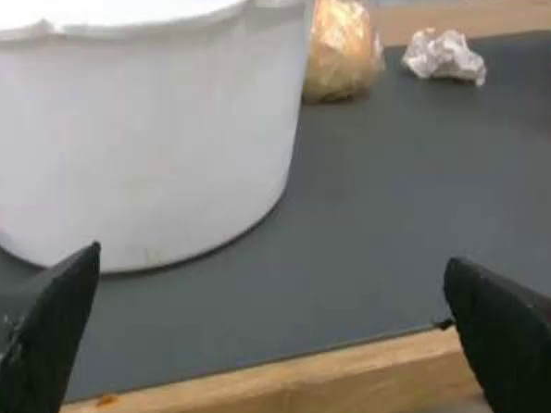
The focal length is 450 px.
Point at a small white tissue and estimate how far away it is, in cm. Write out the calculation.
Position in the image: (444, 56)
Edge pixels: (407, 49), (482, 60)
Size in the image = √((482 - 407)² + (60 - 49)²) = 76 px
Physical size ≈ 6.9 cm
Depth = focal length · physical size / size in the image = 450 · 6.9 / 76 = 40.9 cm
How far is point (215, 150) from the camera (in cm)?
19.7
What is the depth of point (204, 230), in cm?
21.5
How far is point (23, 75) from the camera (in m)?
0.162
